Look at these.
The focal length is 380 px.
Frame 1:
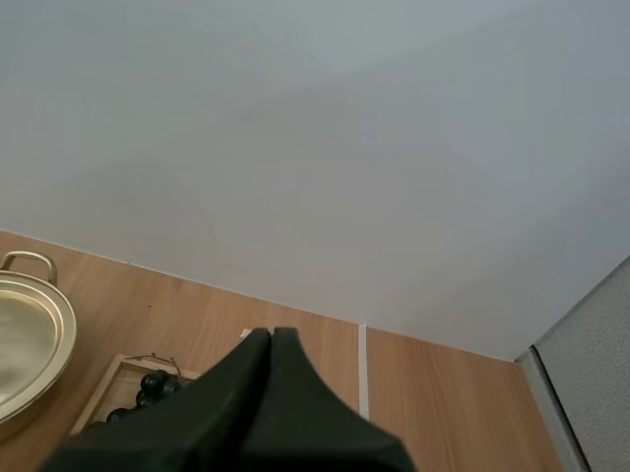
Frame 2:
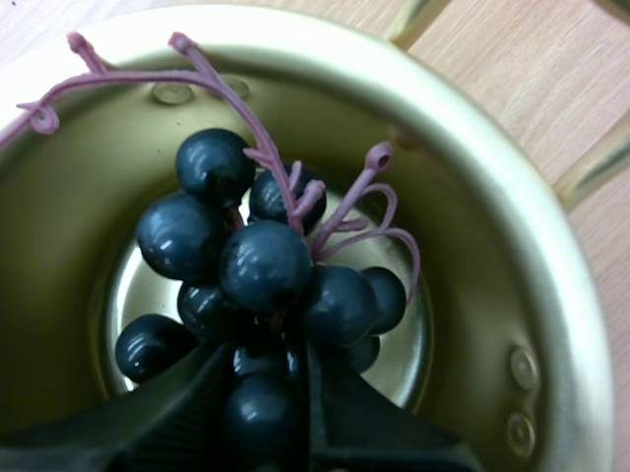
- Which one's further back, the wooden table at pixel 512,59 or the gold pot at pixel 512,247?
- The wooden table is more distant.
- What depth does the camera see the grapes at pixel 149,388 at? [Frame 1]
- It's roughly 370mm from the lens.
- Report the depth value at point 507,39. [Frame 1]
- Roughly 330mm from the viewpoint.
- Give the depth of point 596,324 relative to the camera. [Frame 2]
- Depth: 70mm.
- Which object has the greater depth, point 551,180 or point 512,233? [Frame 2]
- point 551,180
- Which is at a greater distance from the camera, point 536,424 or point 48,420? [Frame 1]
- Looks like point 536,424.
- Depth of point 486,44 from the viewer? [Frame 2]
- 145mm, roughly.
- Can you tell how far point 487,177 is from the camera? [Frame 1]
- 413mm from the camera.
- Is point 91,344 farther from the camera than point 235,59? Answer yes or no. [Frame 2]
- yes
